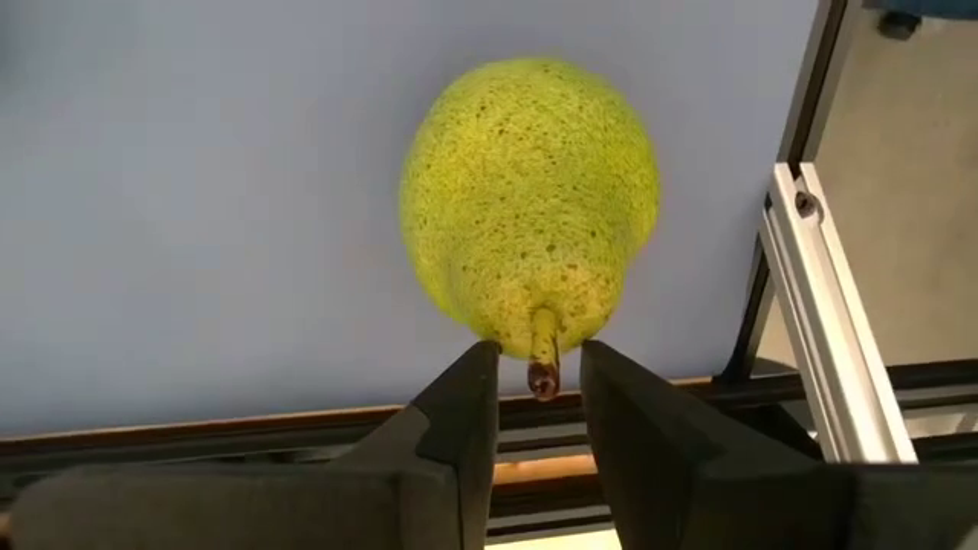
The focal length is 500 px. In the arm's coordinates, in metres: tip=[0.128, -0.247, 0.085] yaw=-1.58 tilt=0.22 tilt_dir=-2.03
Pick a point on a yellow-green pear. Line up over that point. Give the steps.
Yellow-green pear: at (531, 210)
Going straight down, the gripper lands at: (538, 365)
Offset right in the image ≈ 0.004 m
Offset up in the image ≈ 0.029 m
Image right, in the arm's axes = (cos(yaw), sin(yaw)) = (cos(-1.58), sin(-1.58)) = (-0.009, -1.000)
Image up, in the arm's axes = (-sin(yaw), cos(yaw)) = (1.000, -0.009)
Move = offset right × image right + offset up × image up = 0.004 × (-0.009, -1.000) + 0.029 × (1.000, -0.009) = (0.029, -0.004) m
Target = tip + move = (0.128, -0.247) + (0.029, -0.004) = (0.157, -0.251) m
Distance to move = √(0.029² + (-0.004)²) = 0.029 m
Already lined up (within 0.02 m)? 0.029 ≥ 0.02, so no
